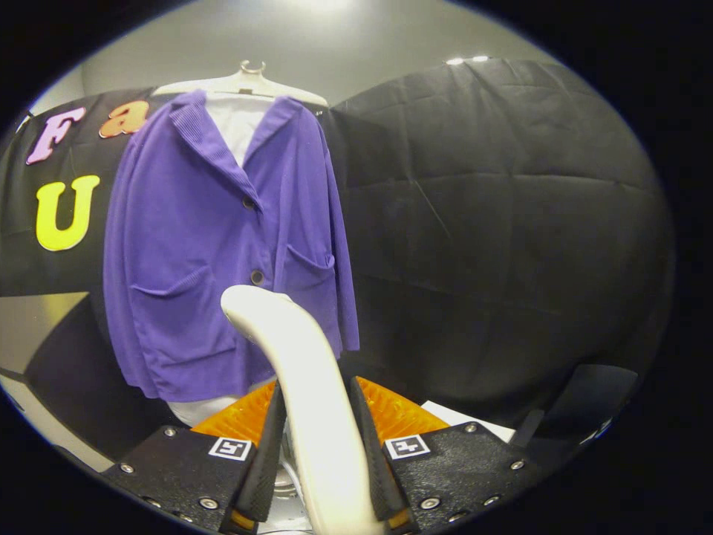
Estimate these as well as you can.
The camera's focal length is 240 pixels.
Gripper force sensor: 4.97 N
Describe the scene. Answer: A purple garment with dark buttons hangs against a black fabric backdrop, with colorful letters on the left. In the foreground, a gripper with black and orange parts is around a curved white object.
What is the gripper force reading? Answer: 4.97 N
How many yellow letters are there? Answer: One
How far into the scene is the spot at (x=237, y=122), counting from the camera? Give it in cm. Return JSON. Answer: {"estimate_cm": 31.0}
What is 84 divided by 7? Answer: 84 divided by 7 is 12.
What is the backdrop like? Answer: Black fabric covering the walls
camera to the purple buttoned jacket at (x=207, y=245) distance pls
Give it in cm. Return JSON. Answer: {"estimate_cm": 29.2}
